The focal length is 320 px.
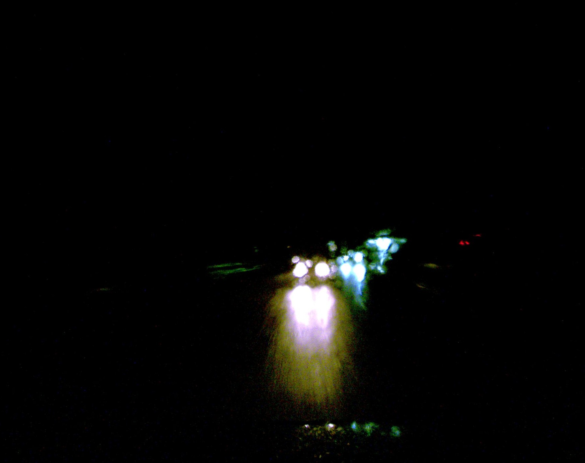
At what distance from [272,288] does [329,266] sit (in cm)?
456

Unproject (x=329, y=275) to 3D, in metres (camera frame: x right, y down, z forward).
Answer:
(2.11, 2.48, 18.22)

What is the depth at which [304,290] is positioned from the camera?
1415 cm

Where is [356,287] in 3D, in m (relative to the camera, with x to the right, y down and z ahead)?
(2.95, 2.57, 14.82)

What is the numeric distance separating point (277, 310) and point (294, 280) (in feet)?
33.1

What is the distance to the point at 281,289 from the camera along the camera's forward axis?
15.1 meters

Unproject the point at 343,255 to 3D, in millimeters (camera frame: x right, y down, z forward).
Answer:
(9837, 4687, 62739)

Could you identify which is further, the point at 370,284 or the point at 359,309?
the point at 370,284

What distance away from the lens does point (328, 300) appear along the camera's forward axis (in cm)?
1113

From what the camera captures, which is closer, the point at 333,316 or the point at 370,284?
the point at 333,316

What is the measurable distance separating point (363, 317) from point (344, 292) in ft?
16.4

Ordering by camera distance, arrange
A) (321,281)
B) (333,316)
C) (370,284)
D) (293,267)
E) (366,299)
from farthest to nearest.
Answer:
(293,267)
(321,281)
(370,284)
(366,299)
(333,316)

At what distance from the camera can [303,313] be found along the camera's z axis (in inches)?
343

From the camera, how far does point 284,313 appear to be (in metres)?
8.97

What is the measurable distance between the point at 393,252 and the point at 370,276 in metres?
28.1

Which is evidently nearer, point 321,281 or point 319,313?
point 319,313

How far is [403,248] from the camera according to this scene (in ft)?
210

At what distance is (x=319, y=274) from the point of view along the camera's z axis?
18086 millimetres

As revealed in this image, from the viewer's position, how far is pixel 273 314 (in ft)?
29.3

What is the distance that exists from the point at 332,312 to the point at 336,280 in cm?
953

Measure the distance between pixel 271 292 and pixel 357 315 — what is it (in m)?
5.88

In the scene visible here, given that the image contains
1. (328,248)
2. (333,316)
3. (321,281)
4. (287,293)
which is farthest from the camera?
(328,248)

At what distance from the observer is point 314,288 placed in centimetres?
1478
